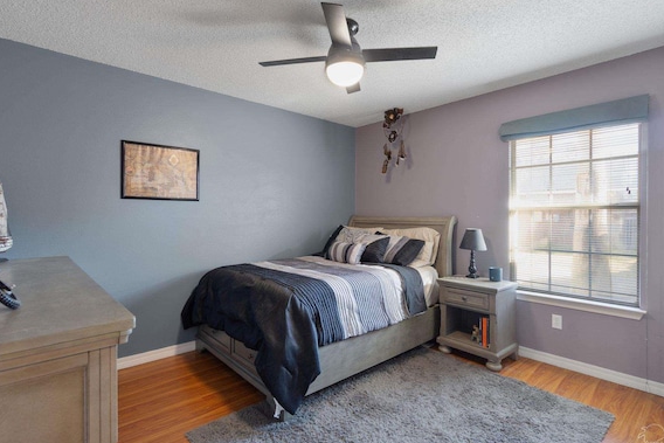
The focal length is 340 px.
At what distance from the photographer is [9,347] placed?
0.68 metres

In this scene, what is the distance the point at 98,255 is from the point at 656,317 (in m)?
4.18

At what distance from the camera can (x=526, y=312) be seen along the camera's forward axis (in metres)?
3.04

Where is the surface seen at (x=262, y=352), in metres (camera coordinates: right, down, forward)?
(-0.43, 0.81, 2.10)

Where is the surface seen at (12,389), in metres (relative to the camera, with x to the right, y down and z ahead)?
(-0.66, 0.35, 0.70)

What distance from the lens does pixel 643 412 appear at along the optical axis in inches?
86.8

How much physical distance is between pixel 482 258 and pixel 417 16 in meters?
2.30

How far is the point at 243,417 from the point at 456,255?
8.26 feet

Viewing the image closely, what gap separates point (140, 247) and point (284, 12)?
2.18 metres

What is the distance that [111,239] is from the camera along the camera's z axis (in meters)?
2.73

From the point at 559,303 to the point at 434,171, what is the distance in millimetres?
1709

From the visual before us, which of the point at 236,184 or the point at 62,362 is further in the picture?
the point at 236,184

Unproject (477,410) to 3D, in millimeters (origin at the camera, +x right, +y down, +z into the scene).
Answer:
(940, 1221, 2205)

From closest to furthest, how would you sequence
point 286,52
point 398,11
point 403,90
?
point 398,11
point 286,52
point 403,90

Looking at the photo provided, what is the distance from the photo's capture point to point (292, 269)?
295 centimetres

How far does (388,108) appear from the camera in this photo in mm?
3751

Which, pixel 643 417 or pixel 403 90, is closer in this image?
pixel 643 417

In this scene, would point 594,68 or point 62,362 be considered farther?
point 594,68

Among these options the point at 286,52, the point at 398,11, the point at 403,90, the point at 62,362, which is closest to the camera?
the point at 62,362

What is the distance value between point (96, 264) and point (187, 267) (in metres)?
0.71

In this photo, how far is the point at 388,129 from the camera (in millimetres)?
4130

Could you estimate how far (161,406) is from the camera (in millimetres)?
2242

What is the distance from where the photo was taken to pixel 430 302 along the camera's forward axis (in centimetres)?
325
